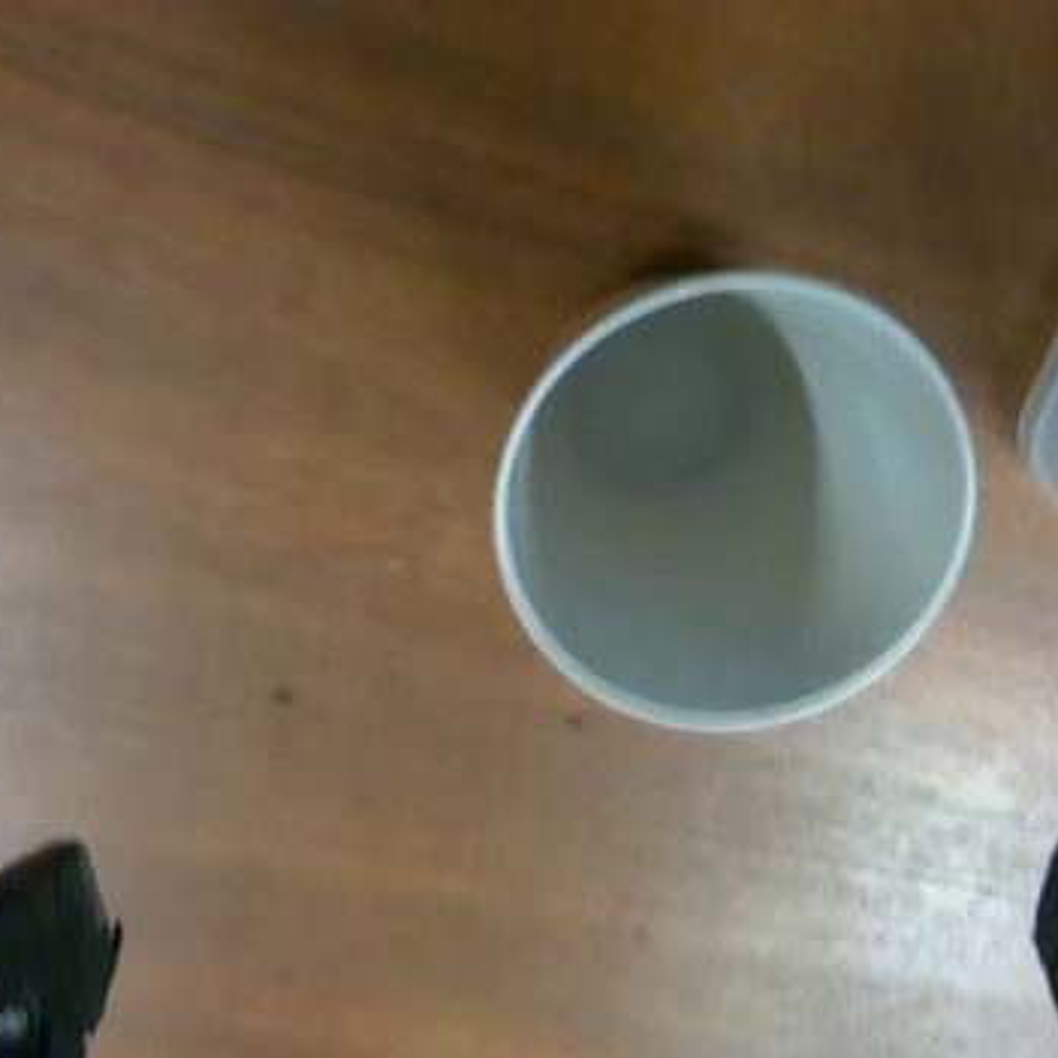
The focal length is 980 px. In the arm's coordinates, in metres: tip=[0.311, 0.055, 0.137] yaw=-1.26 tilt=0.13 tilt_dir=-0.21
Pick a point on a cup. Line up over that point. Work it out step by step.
Cup: at (739, 483)
Spot straight below the gripper: (553, 607)
Error right in the image ≈ 0.047 m
Error up in the image ≈ -0.001 m
Image right, in the arm's axes = (cos(yaw), sin(yaw)) = (cos(-1.26), sin(-1.26)) = (0.306, -0.952)
Image up, in the arm's axes = (-sin(yaw), cos(yaw)) = (0.952, 0.306)
Move = error right * image right + error up * image up = 0.047 * (0.306, -0.952) + (-0.001) * (0.952, 0.306) = (0.013, -0.045) m
New position = tip + move = (0.311, 0.055) + (0.013, -0.045) = (0.324, 0.010) m
Length of the move = sqrt(0.013^2 + (-0.045)^2) = 0.047 m
Lined up to begin with (within 0.02 m)? 0.047 >= 0.02, so no
